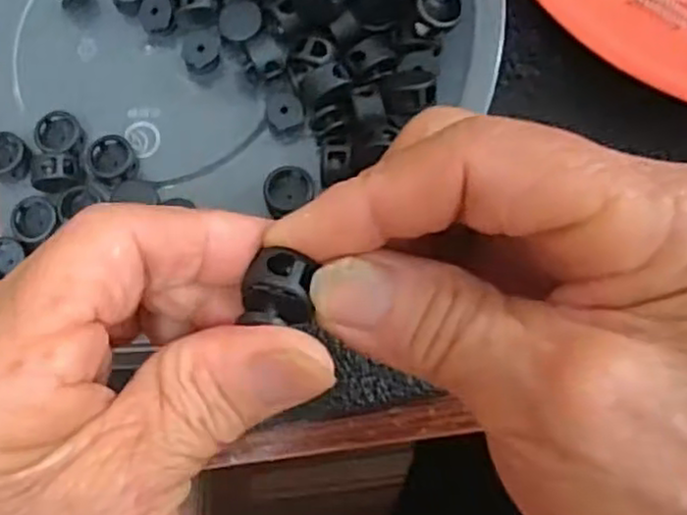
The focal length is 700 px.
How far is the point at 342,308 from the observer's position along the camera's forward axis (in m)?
0.154

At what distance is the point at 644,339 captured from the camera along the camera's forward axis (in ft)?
0.453

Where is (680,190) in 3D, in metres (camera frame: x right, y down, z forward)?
(0.056, -0.012, 0.139)

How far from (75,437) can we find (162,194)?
5.31 inches

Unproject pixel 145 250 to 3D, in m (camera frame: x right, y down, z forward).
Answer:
(-0.041, -0.001, 0.137)

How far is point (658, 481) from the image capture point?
13.4cm

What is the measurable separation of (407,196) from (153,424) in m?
0.067

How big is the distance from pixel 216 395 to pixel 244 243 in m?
0.033

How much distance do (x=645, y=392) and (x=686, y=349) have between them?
1.0 centimetres

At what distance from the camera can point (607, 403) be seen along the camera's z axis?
0.132m

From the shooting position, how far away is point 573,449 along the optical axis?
132 mm

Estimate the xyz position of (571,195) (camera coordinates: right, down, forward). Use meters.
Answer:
(0.038, -0.012, 0.137)

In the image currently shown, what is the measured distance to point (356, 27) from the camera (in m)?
0.249

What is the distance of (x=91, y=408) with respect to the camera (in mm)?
126

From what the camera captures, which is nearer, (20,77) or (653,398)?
(653,398)

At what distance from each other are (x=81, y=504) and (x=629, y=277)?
10.5 centimetres

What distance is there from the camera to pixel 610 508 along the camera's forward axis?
0.446ft

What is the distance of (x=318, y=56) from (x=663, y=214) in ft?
0.461

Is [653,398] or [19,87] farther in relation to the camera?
[19,87]

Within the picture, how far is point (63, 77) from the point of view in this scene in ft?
0.838
